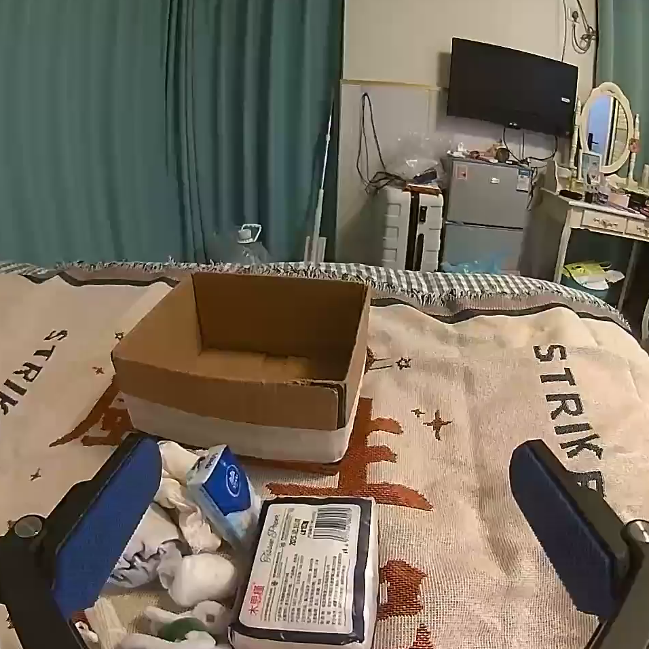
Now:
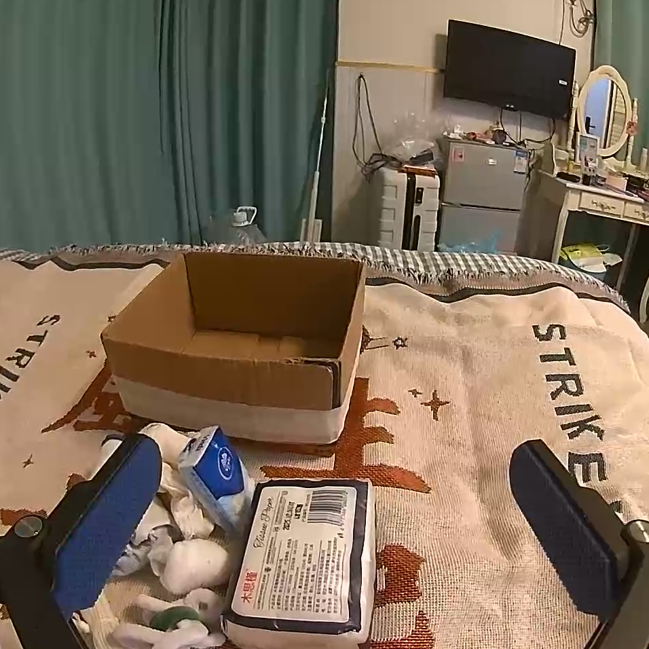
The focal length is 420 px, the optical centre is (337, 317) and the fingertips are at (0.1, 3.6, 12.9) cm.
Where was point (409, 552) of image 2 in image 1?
[410, 568]
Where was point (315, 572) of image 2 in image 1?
[320, 586]
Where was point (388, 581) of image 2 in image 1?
[390, 595]
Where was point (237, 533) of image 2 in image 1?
[243, 548]
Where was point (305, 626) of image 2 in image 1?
[310, 638]
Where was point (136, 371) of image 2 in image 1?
[144, 389]
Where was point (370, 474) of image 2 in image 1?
[373, 492]
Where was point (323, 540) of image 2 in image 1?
[328, 556]
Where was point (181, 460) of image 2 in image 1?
[190, 477]
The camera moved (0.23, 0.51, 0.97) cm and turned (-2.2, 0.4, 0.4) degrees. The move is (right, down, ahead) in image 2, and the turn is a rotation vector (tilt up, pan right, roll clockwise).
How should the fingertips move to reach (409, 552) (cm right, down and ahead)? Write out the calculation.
In image 1: (410, 568)
Lens distortion: too large to triangulate
Estimated depth ≈ 25.7 cm
Right of the camera ≈ 5.0 cm
Down from the camera ≈ 16.5 cm
From the fingertips = (right, down, depth) - fingertips = (5.0, 16.5, 25.7) - (0.1, 3.6, 12.9) = (4.9, 12.9, 12.8) cm
Between the fingers? no
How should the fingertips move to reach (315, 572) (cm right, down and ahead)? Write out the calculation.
In image 1: (320, 586)
Lens distortion: too large to triangulate
Estimated depth ≈ 20.5 cm
Right of the camera ≈ -1.2 cm
Down from the camera ≈ 14.4 cm
From the fingertips = (right, down, depth) - fingertips = (-1.2, 14.4, 20.5) - (0.1, 3.6, 12.9) = (-1.3, 10.8, 7.6) cm
Between the fingers? no
